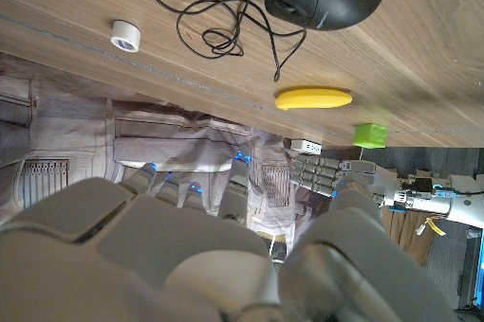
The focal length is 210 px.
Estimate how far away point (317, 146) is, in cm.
105.6
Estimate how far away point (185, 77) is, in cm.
49.8
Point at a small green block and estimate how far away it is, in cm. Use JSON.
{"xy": [373, 134], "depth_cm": 59.2}
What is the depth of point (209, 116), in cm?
86.8
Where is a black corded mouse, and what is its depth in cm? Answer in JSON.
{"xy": [324, 3], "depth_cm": 18.8}
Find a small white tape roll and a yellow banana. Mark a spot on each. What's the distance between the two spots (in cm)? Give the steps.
Small white tape roll: pixel (127, 34), depth ≈ 32.1 cm
Yellow banana: pixel (314, 98), depth ≈ 42.2 cm
Difference in the image plane ≈ 33.7 cm
Depth difference = 42.2 - 32.1 = 10.1 cm
Straight-line distance = √(difference in the image plane² + depth difference²) = √(33.7² + 10.1²) = 35.2 cm
